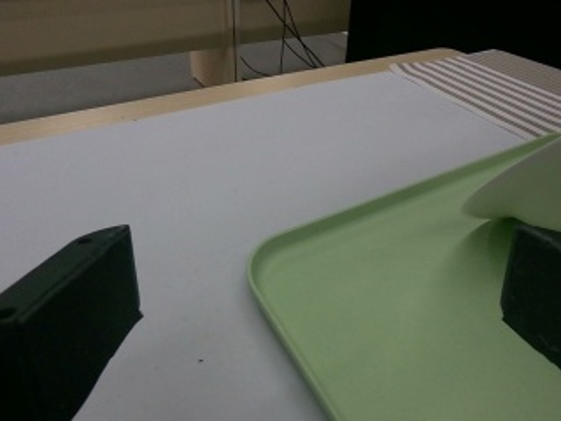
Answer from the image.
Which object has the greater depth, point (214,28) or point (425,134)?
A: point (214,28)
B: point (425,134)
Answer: A: point (214,28)
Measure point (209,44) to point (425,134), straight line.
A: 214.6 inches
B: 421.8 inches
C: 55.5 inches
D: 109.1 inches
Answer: C: 55.5 inches
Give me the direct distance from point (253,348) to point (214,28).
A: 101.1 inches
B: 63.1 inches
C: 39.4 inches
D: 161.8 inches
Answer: B: 63.1 inches
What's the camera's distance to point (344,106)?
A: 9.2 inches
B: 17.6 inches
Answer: B: 17.6 inches
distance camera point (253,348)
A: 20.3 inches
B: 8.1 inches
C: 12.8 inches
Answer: B: 8.1 inches
